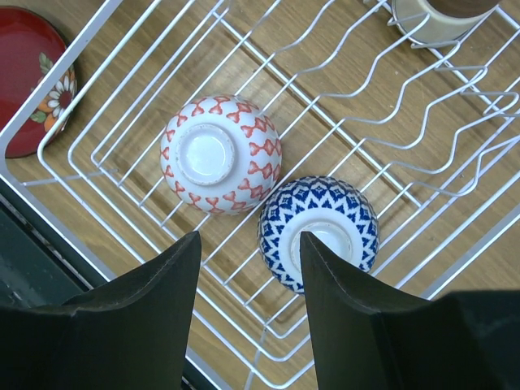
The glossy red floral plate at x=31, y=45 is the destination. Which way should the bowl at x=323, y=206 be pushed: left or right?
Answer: left
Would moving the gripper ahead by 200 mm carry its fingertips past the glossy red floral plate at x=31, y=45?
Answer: no
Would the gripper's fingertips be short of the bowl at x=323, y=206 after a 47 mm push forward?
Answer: yes
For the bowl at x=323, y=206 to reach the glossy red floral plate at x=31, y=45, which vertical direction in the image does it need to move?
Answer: up
